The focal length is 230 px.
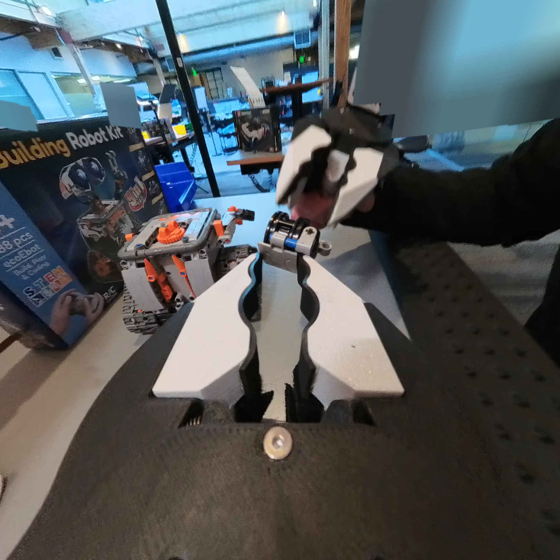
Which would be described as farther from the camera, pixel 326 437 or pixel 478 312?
pixel 478 312

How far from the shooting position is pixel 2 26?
423.9 cm

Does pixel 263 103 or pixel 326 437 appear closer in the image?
pixel 326 437

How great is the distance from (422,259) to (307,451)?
327 mm

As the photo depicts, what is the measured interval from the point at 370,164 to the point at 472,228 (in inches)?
8.77

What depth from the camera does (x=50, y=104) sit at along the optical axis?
16.360ft

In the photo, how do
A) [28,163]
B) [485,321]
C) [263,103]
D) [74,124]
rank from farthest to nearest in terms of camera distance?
[263,103] → [74,124] → [28,163] → [485,321]

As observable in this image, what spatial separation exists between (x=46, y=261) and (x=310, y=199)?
0.303m

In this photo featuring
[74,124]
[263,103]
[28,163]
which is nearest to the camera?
[28,163]

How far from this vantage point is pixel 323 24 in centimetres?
447.1

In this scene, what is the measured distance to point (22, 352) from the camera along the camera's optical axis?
0.299m

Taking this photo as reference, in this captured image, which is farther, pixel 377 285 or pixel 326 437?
pixel 377 285

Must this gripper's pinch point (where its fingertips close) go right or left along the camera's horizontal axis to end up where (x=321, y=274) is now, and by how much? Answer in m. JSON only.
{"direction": "right", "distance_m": 0.019}

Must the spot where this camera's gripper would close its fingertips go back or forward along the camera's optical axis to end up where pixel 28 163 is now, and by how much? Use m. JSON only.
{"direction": "forward", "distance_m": 0.097}

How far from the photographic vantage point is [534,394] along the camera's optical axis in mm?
173

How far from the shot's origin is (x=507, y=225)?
11.98 inches

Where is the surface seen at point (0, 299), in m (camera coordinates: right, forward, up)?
(-0.279, 0.234, -0.019)

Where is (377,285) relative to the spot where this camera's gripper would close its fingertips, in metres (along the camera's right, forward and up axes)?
(0.130, 0.162, -0.023)

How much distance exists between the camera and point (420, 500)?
42 millimetres

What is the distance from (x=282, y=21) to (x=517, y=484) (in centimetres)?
741.4

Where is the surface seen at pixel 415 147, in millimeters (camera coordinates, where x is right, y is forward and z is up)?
(313, 541, 305)

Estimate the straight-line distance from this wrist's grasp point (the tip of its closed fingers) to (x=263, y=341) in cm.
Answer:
14.4

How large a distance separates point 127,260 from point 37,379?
18.2cm

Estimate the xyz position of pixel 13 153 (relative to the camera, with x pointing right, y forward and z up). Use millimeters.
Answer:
(-268, 236, 127)

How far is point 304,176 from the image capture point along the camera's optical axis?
0.207 m

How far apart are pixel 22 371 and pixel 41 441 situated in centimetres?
11.6

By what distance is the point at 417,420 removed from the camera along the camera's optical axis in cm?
5.7
